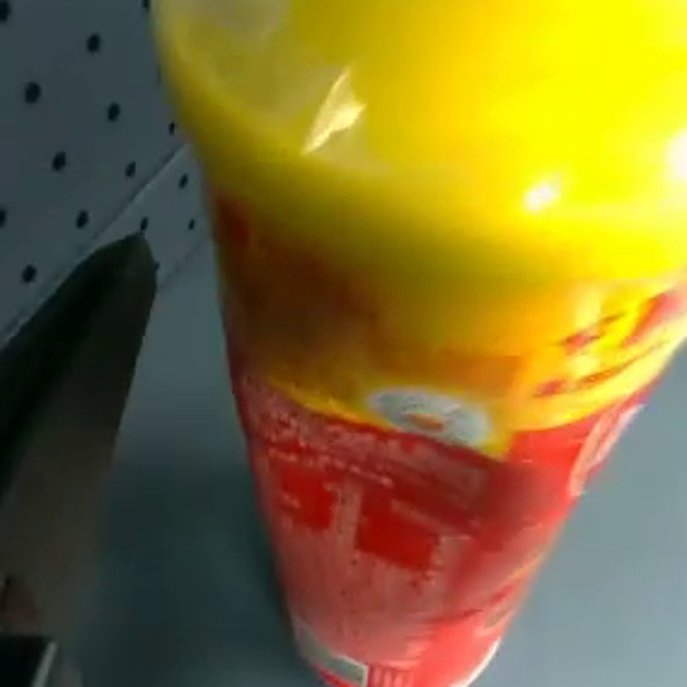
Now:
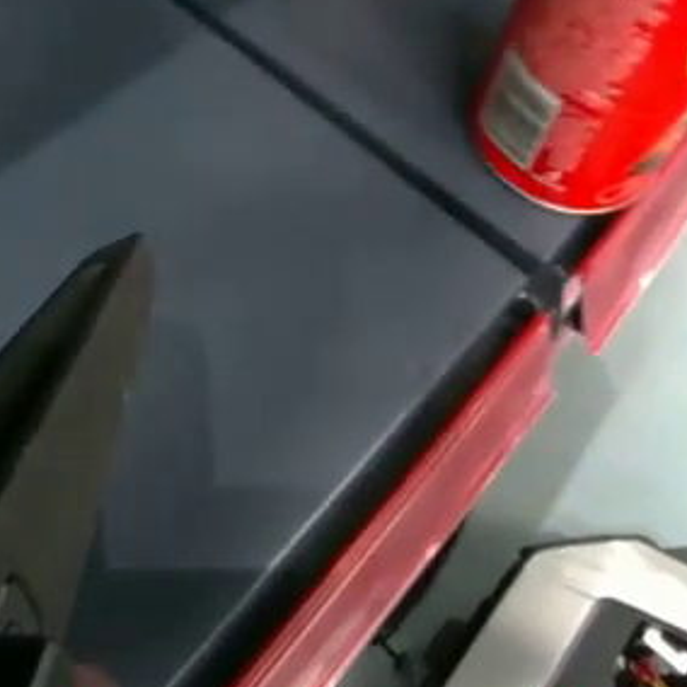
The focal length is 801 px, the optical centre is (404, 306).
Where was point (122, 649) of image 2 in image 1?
out of view
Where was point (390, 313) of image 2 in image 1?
out of view
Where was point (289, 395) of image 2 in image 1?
out of view
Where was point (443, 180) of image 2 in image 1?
out of view
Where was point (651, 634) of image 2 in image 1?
out of view
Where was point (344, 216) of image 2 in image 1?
out of view
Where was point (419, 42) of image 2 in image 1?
out of view
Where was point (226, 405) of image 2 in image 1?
out of view
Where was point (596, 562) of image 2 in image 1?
out of view
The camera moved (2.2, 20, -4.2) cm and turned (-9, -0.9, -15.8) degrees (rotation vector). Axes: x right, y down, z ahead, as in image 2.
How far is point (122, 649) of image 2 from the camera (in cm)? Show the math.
Match in image 1: out of view, so can't triangulate
Estimated depth ≈ 17.9 cm
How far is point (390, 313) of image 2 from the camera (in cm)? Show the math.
Match in image 1: out of view, so can't triangulate
Estimated depth ≈ 22.9 cm
